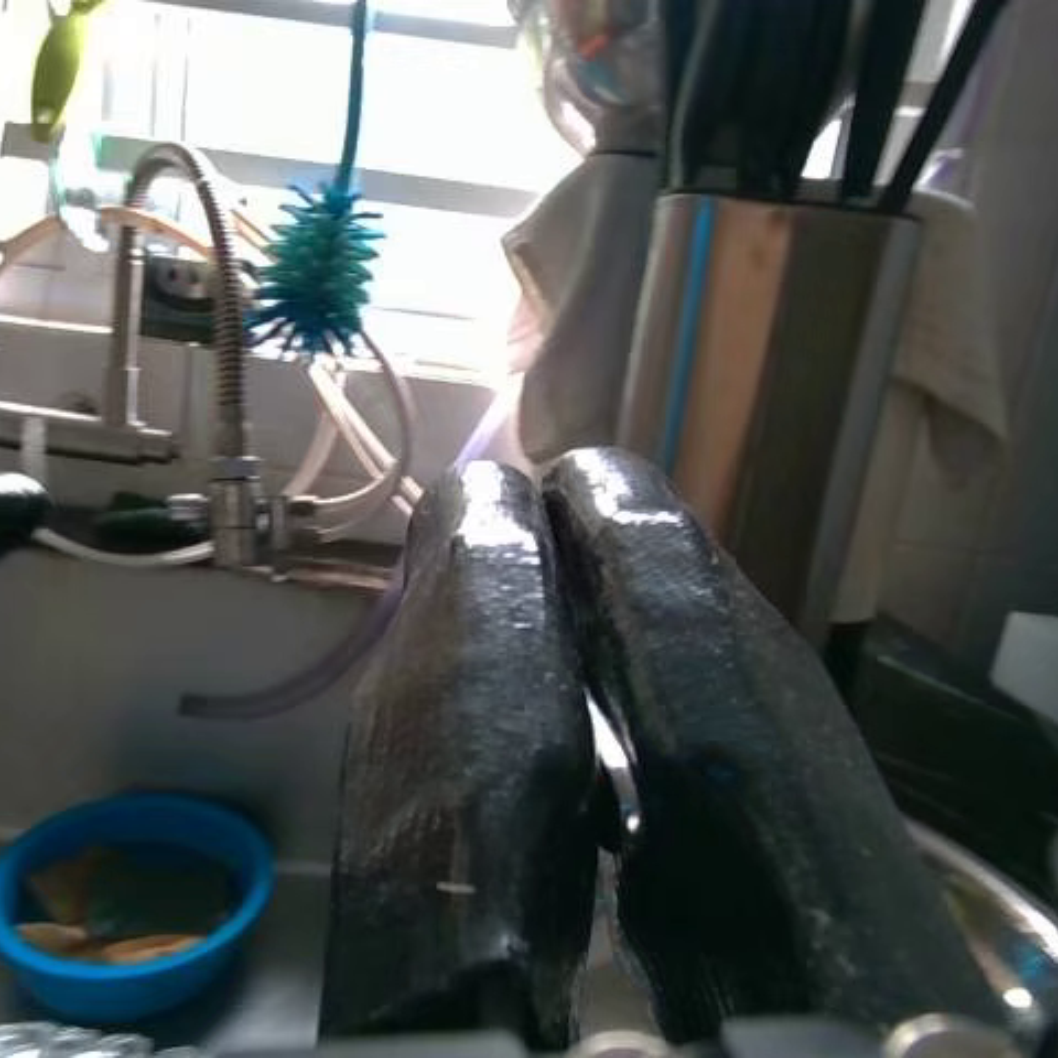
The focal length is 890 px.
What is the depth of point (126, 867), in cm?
56.4
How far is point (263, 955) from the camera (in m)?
0.530
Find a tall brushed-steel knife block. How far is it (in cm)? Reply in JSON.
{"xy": [770, 314], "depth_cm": 35.1}
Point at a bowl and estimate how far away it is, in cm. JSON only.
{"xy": [89, 992], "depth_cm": 45.5}
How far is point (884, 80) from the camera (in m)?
0.375
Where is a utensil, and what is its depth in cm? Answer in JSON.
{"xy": [887, 76], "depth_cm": 37.4}
